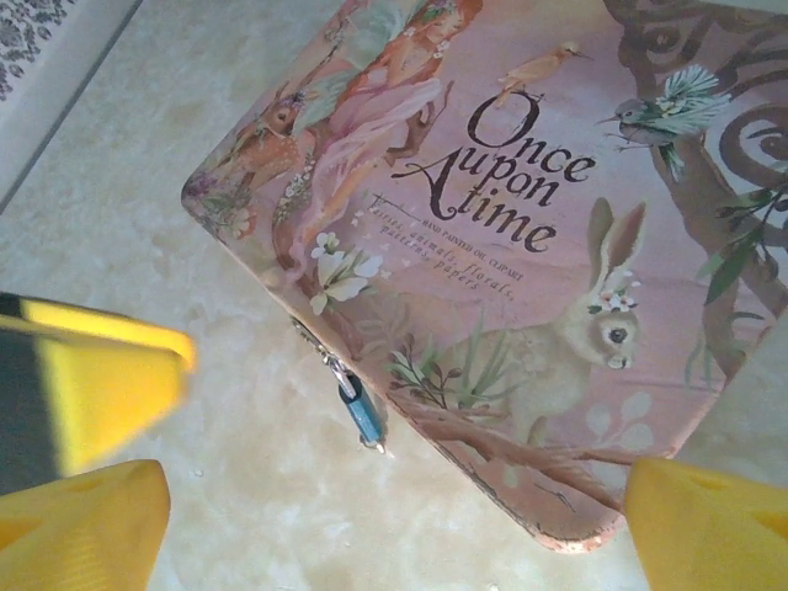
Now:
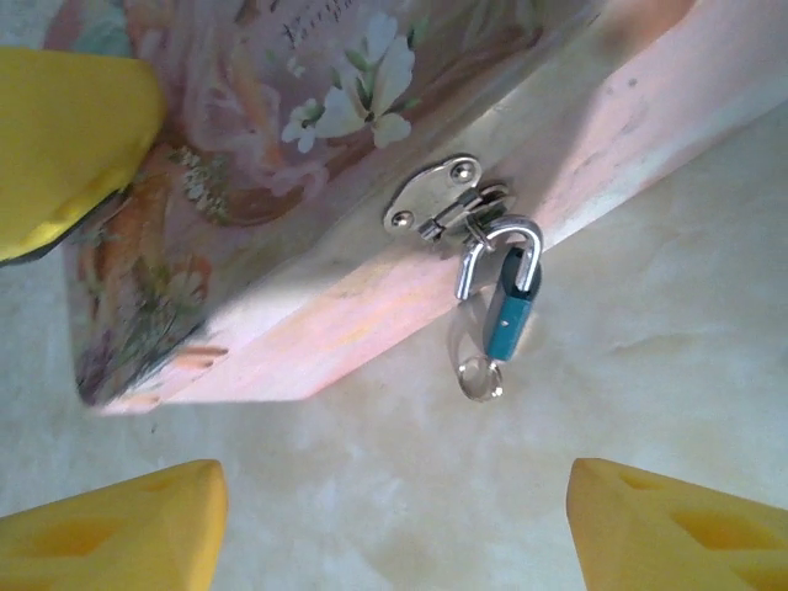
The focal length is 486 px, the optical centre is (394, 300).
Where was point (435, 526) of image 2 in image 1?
[364, 566]
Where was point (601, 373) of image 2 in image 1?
hidden
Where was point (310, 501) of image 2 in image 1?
[275, 515]
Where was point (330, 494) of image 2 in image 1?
[293, 515]
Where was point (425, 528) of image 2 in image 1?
[356, 565]
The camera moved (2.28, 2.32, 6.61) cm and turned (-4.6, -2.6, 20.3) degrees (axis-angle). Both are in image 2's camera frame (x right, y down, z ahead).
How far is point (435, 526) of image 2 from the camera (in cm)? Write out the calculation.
Match in image 1: (364, 566)
Lens distortion: small
Without the rotation = (364, 566) rotated by (4.6, 2.6, -20.3) degrees = (470, 509)
Parallax in x = 470 − 435 = 35 px
Pixels from centre = 470 − 394 = 76 px
Depth = (focal length × move right − pixels from centre × move ahead) / parallax = (486 × 2.28 − 76 × 6.61) / 35 = (1108.08 − 502.36) / 35 = 605.72 / 35 = 17.3 cm
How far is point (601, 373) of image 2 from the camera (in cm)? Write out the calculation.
Match in image 1: hidden, so can't triangulate
Depth by eye ≈ 14.5 cm
